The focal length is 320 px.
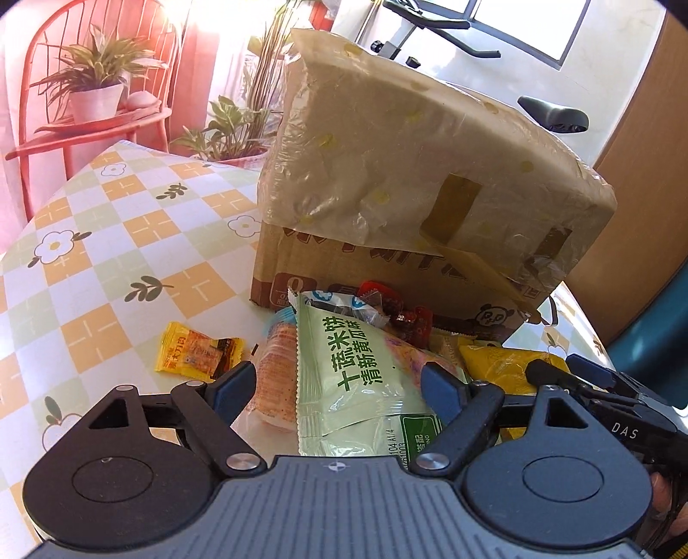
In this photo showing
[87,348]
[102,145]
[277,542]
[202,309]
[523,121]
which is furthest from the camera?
[102,145]

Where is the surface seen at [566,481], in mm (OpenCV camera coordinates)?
(46, 38, 45)

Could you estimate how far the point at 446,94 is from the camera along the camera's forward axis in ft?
0.501

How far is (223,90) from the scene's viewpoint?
2.413ft

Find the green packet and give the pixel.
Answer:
(356, 379)

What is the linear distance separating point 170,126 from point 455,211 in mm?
830

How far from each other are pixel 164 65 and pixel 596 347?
106.2cm

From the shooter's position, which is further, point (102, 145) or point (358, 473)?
point (102, 145)

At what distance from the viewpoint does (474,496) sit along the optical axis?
0.157ft

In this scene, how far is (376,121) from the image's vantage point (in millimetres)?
168

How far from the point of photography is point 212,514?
4.3cm

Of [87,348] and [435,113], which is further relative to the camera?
[87,348]

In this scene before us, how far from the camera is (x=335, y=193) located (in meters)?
0.202

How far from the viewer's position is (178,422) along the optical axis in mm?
83

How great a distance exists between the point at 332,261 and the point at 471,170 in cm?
12.3

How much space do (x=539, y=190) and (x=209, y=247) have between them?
0.317 metres

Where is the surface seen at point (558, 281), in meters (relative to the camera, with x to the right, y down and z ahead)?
(0.216, -0.013, 0.268)

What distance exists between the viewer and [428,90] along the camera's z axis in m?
0.152
